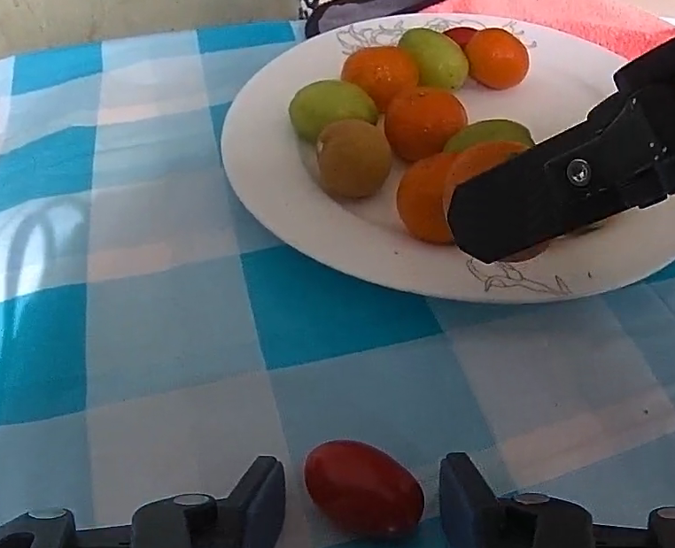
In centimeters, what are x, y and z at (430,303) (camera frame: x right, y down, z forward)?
(3.0, 0.9, 21.2)

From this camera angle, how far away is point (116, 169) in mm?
278

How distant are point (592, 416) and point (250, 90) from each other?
0.20 meters

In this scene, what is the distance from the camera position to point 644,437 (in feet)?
0.56

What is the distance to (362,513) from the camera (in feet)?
0.49

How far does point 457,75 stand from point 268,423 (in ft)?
0.59

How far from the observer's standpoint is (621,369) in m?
0.19

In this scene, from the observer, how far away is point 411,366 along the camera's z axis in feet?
0.64

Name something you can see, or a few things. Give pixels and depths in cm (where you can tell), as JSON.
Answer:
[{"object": "red cherry tomato", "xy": [364, 487], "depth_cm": 15.2}, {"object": "orange", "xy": [477, 166]}, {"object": "blue-and-white checked cloth", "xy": [57, 268], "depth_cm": 23.2}, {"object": "plate", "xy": [269, 180], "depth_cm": 24.3}]

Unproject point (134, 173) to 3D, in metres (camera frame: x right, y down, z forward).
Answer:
(-0.088, -0.044, 0.275)

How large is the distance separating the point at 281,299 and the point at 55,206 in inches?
4.54

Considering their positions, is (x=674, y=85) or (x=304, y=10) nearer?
(x=674, y=85)

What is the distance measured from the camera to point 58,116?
314 millimetres

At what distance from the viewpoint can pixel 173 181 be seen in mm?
269

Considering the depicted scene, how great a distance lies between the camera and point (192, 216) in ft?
0.83

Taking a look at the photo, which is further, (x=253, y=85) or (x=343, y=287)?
(x=253, y=85)

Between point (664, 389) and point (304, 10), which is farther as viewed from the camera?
point (304, 10)

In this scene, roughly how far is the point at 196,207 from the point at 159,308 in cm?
5.4
